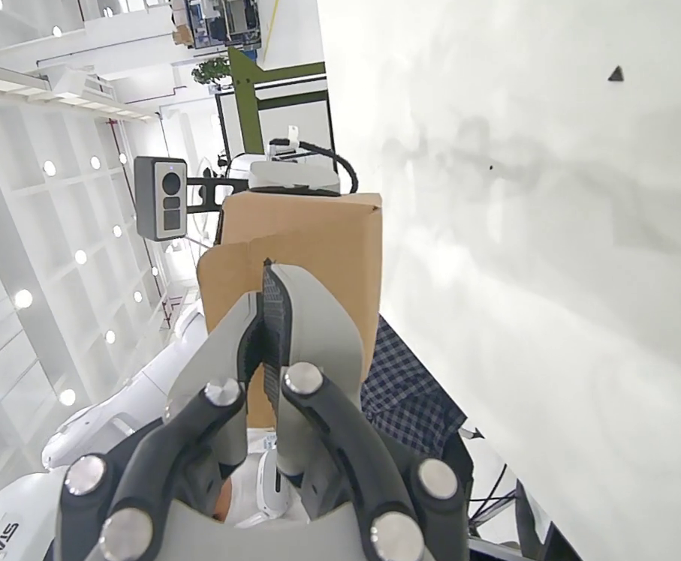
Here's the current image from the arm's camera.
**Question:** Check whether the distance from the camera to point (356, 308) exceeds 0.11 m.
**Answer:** Yes

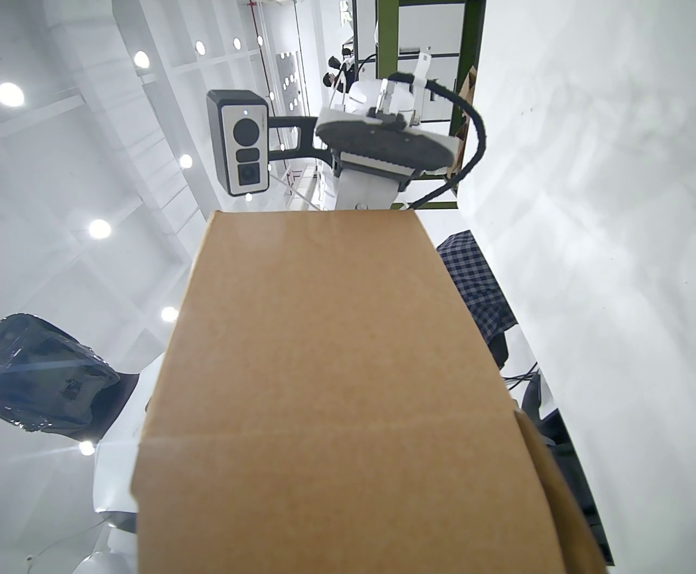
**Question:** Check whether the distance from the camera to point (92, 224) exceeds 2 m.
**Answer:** Yes

